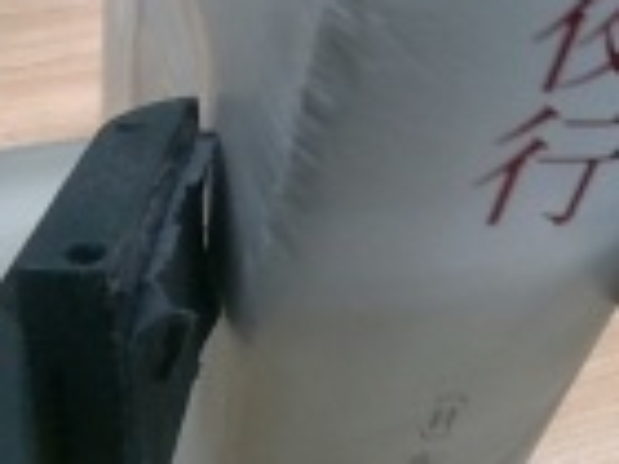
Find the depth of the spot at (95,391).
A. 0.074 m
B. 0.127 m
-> A. 0.074 m
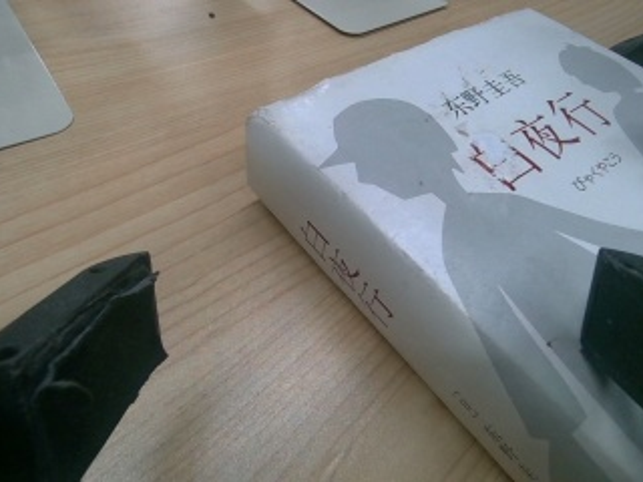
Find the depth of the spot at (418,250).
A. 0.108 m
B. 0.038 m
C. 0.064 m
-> A. 0.108 m
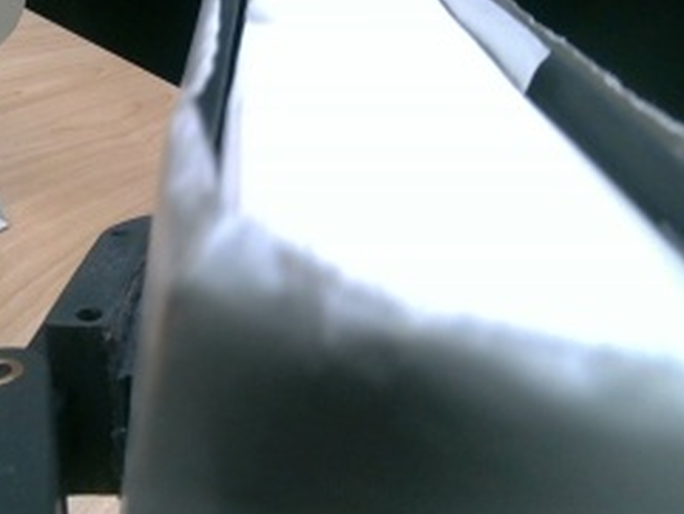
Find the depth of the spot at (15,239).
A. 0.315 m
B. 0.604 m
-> A. 0.315 m
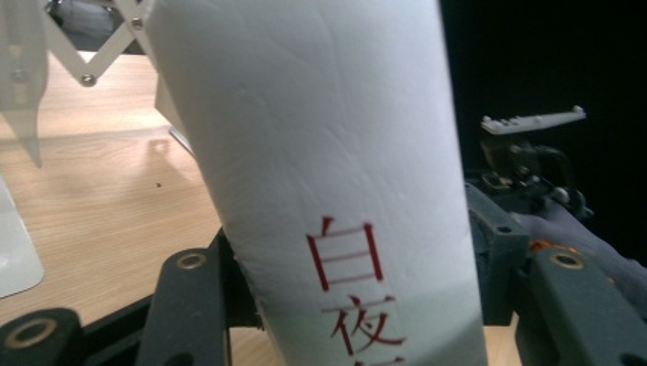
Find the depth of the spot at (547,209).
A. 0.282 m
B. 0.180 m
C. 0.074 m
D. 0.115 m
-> A. 0.282 m
